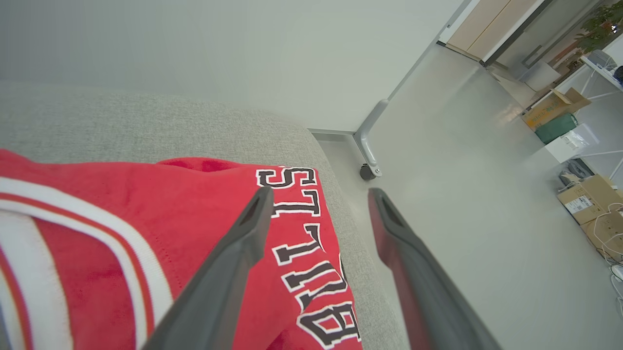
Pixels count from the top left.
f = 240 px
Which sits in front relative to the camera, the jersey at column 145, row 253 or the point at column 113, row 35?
the jersey at column 145, row 253
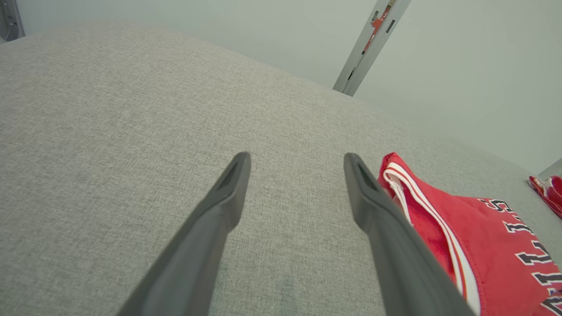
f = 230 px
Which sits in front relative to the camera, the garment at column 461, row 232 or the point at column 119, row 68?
the garment at column 461, row 232
